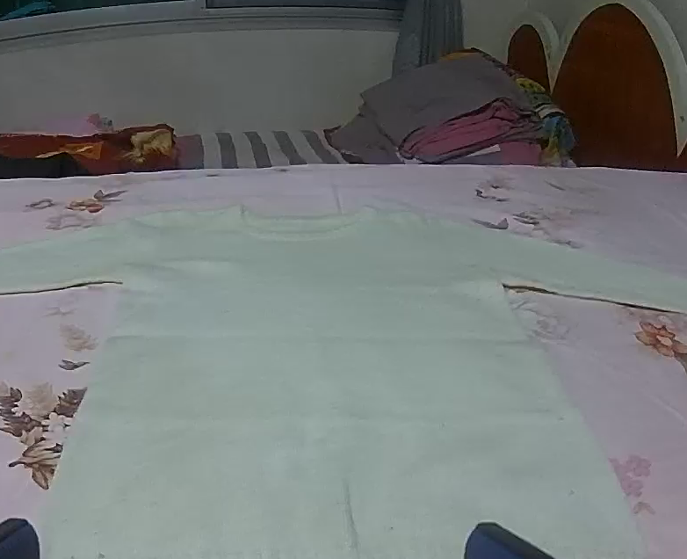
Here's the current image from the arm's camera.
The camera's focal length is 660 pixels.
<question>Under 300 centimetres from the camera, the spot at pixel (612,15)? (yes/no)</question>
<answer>yes</answer>
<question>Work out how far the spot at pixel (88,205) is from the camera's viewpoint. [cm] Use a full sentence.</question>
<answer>The camera sees the spot at pixel (88,205) at a depth of 78.7 centimetres.</answer>
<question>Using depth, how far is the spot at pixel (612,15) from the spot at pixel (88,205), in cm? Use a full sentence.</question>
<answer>Measured in 3D, the distance from the spot at pixel (612,15) to the spot at pixel (88,205) is 160.6 centimetres.</answer>
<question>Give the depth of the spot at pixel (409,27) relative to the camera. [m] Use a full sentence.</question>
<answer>Measured from the camera, the spot at pixel (409,27) is 2.295 metres away.</answer>
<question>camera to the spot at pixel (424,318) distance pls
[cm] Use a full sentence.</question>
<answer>Along the camera's viewing axis, the spot at pixel (424,318) is 58.3 centimetres out.</answer>
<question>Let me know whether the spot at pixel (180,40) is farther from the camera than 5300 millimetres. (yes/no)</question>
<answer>no</answer>
